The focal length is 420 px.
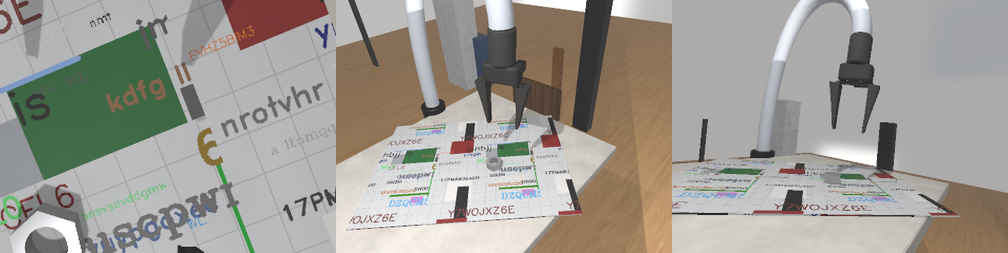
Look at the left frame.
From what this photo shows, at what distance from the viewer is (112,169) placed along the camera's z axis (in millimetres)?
253

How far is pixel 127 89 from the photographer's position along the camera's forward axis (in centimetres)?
25.1

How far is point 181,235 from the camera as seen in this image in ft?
0.855

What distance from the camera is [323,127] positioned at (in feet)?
0.872

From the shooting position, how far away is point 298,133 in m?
0.264

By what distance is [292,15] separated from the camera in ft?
0.852

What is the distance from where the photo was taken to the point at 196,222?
0.261 metres

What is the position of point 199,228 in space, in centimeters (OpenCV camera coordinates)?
(1.9, 6.2, 26.1)

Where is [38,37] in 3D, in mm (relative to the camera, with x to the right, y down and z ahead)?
(-77, -53, 243)

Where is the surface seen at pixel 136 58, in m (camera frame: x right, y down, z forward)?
(-0.019, -0.040, 0.251)

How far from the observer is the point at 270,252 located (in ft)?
0.877

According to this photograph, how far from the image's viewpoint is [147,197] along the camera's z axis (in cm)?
25.7
